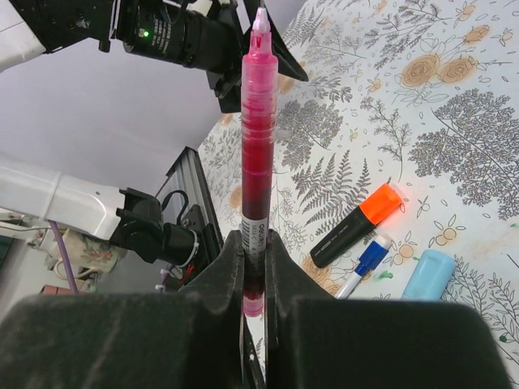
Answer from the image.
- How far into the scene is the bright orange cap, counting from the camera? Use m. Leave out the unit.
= 0.291
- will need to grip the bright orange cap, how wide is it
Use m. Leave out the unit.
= 0.033
